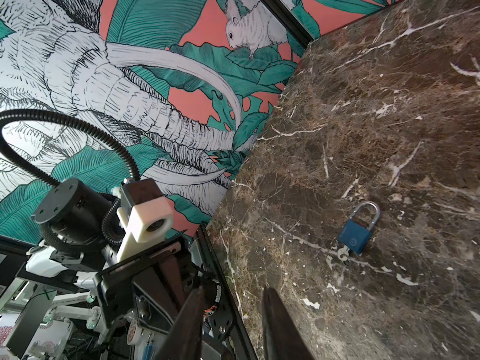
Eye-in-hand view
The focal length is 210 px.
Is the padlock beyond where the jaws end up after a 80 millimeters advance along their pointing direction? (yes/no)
yes
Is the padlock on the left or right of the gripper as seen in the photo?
right
